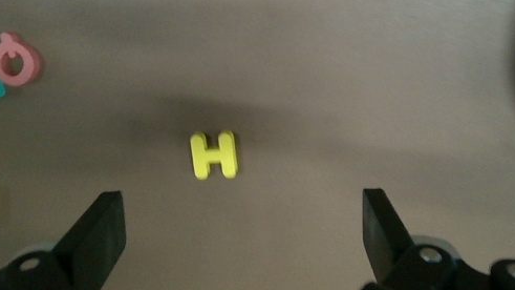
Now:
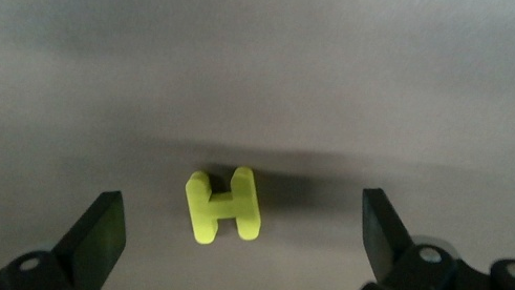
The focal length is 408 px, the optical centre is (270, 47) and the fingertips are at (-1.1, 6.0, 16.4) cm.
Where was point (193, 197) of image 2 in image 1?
[194, 146]
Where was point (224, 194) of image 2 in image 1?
[214, 147]
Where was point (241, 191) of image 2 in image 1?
[226, 146]
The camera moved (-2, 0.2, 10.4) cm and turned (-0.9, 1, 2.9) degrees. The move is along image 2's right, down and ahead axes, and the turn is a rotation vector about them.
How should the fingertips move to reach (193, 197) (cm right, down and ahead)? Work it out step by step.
Same point in image 1: (194, 146)
Lens distortion: small
Corrected for the turn = (194, 146) rotated by (0.9, -1, -2.9) degrees = (192, 143)
Parallax in y = 143 - 197 = -54 px
Pixels from centre = 143 - 47 = 96 px
Depth = (focal length · move down - pixels from centre · move ahead) / parallax = (408 · 0.2 - 96 · 10.4) / (-54) = (81.6 - 998.4) / (-54) = -916.8 / (-54) = 17.0 cm
Right of the camera = (x - centre x) · depth / focal length = (193 - 270) · 17.0 / 408 = -3.2 cm
Down from the camera = (y - centre y) · depth / focal length = (197 - 47) · 17.0 / 408 = 6.2 cm
Offset = (right, down, depth) - fingertips = (-3.2, 6.2, 17.0) - (-1.1, 6.0, 16.4) = (-2.1, 0.2, 0.6) cm
Would the fingertips close on that exact spot? maybe
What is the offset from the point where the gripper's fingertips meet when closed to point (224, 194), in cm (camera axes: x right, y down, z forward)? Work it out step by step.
Same point in image 1: (214, 147)
Lens distortion: small
Corrected for the turn = (214, 147) rotated by (0.9, -1, -2.9) degrees = (212, 143)
Parallax in y = 143 - 194 = -51 px
Pixels from centre = 143 - 47 = 96 px
Depth = (focal length · move down - pixels from centre · move ahead) / parallax = (408 · 0.2 - 96 · 10.4) / (-51) = (81.6 - 998.4) / (-51) = -916.8 / (-51) = 18.0 cm
Right of the camera = (x - centre x) · depth / focal length = (224 - 270) · 18.0 / 408 = -2.0 cm
Down from the camera = (y - centre y) · depth / focal length = (194 - 47) · 18.0 / 408 = 6.5 cm
Offset = (right, down, depth) - fingertips = (-2.0, 6.5, 18.0) - (-1.1, 6.0, 16.4) = (-0.9, 0.5, 1.6) cm
Would the fingertips close on that exact spot? no
